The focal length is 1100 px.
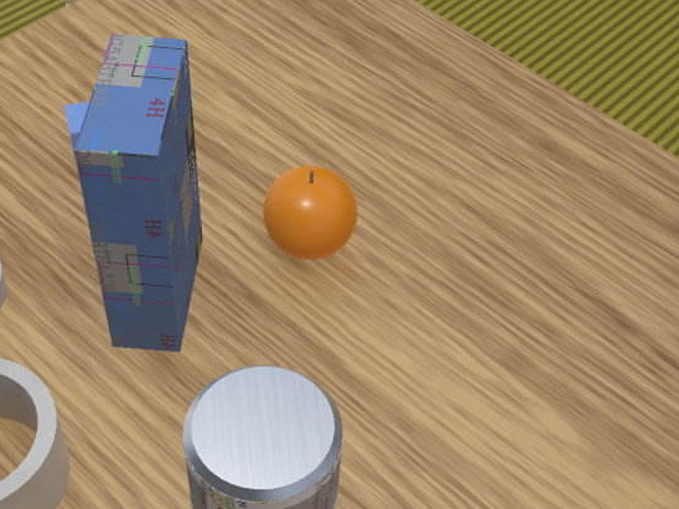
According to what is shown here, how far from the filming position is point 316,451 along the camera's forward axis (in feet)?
1.638

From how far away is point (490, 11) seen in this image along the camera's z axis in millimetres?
2263

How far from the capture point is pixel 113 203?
56.7cm

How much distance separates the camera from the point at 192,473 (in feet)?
1.646

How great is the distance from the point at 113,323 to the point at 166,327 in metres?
0.031

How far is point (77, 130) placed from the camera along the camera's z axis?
0.743 meters

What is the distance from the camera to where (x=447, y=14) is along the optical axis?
225.1 centimetres

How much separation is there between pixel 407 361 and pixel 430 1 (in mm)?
1717

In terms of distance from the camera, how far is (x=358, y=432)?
0.634m

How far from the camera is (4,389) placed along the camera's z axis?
0.605 meters

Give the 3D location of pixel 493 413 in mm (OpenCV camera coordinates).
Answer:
(91, 94, 647)

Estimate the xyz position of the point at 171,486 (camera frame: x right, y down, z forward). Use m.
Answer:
(-0.093, 0.128, 0.607)

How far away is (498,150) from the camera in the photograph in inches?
31.21

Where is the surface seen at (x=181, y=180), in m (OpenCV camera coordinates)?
(-0.089, -0.042, 0.618)
